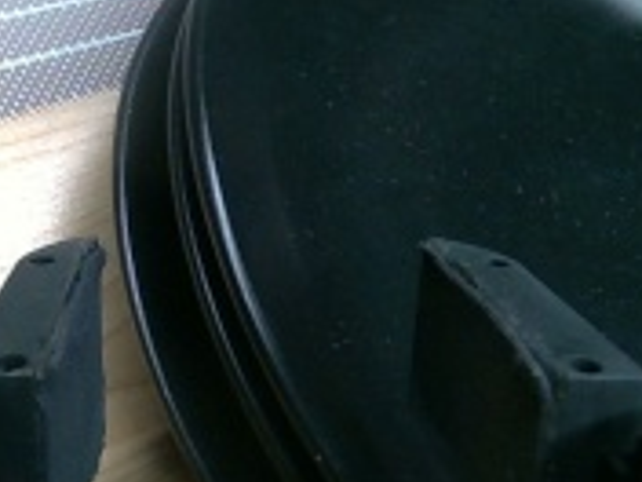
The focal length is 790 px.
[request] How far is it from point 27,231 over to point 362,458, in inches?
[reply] 3.4 inches
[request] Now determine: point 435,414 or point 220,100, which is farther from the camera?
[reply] point 220,100
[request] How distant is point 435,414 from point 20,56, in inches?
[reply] 4.7 inches
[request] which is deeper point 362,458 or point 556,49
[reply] point 556,49
